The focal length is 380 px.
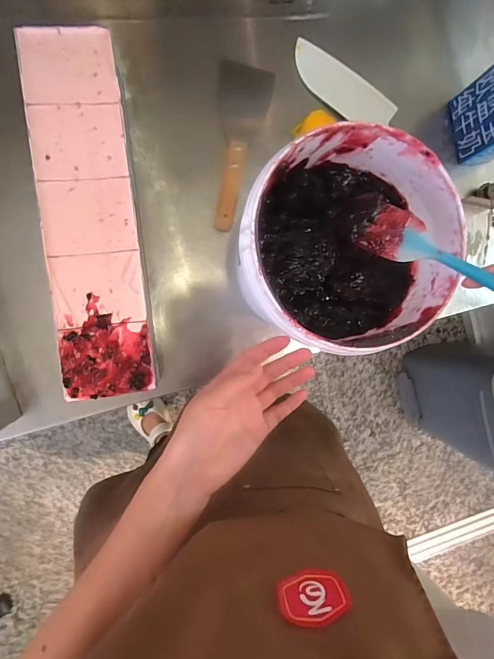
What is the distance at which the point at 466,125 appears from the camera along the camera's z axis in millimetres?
517

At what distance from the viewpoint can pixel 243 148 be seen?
0.49 m

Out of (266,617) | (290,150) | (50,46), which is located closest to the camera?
(266,617)

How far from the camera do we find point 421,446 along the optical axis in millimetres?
1410

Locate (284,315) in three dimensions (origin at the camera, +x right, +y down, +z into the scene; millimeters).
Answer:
(32, -12, 324)

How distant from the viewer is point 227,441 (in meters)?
0.34

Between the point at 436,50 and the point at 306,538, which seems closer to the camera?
the point at 306,538

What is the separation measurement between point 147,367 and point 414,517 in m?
1.39

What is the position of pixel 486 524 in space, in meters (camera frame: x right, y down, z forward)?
(0.912, 0.745, 1.458)

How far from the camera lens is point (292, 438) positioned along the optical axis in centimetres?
52.1

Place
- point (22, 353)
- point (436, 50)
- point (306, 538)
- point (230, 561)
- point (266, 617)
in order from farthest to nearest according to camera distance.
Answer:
point (436, 50), point (22, 353), point (306, 538), point (230, 561), point (266, 617)

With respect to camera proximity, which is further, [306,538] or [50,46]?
[50,46]

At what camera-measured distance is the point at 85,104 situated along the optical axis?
1.382ft

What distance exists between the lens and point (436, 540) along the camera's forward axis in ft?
4.72

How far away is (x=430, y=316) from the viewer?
348 millimetres

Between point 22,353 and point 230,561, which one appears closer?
point 230,561

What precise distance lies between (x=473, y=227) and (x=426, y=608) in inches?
19.88

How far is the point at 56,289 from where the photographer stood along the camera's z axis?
0.42m

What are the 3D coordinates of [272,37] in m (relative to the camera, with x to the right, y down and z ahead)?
(0.034, -0.385, 0.504)

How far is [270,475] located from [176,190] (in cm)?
36.8

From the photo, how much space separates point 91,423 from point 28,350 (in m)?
0.83

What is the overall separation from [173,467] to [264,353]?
0.13 metres

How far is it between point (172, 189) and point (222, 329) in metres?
0.19
